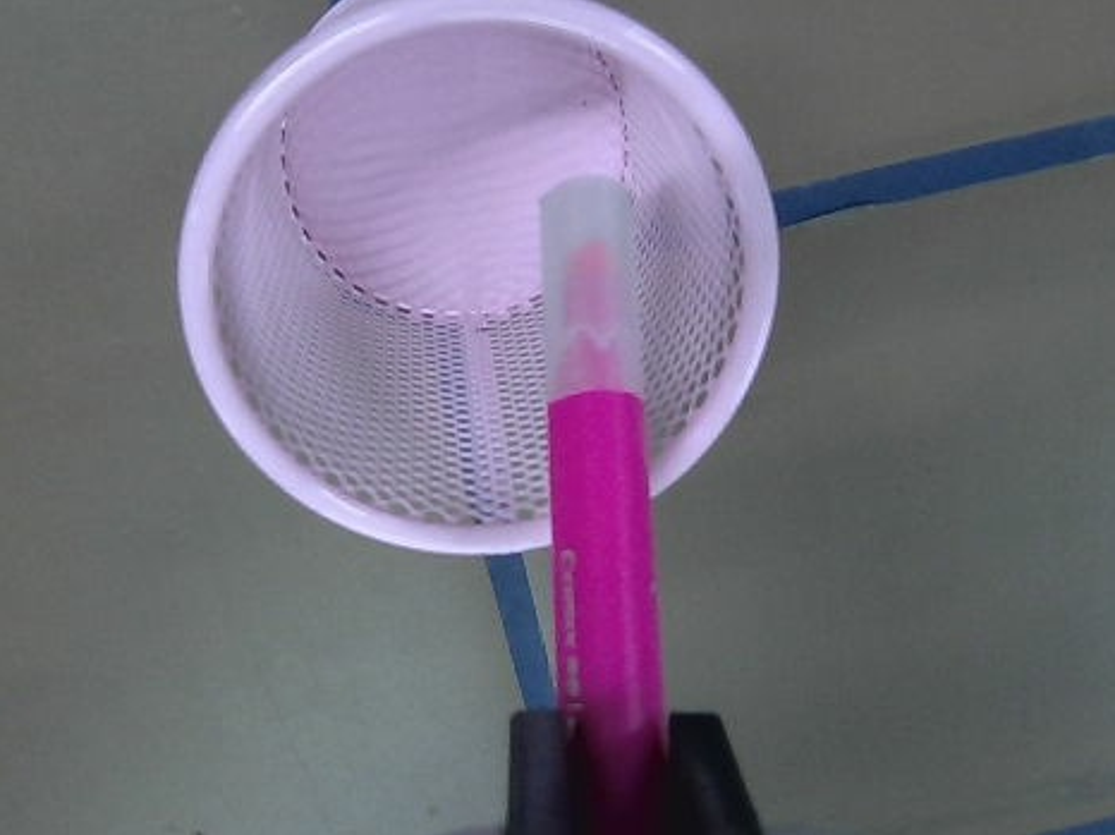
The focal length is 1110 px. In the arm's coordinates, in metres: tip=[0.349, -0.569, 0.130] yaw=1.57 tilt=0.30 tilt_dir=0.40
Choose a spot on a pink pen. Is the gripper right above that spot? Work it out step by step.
Pink pen: pixel (601, 486)
Going straight down, the gripper lands at: (615, 781)
Error right in the image ≈ 0.002 m
Error up in the image ≈ 0.037 m
Image right, in the arm's axes = (cos(yaw), sin(yaw)) = (cos(1.57), sin(1.57)) = (0.001, 1.000)
Image up, in the arm's axes = (-sin(yaw), cos(yaw)) = (-1.000, 0.001)
Move = error right * image right + error up * image up = 0.002 * (0.001, 1.000) + 0.037 * (-1.000, 0.001) = (-0.037, 0.002) m
Goal = tip + move = (0.349, -0.569) + (-0.037, 0.002) = (0.312, -0.567) m
Distance to move = sqrt((-0.037)^2 + 0.002^2) = 0.037 m
Lined up (within 0.02 m)? 0.037 >= 0.02, so no
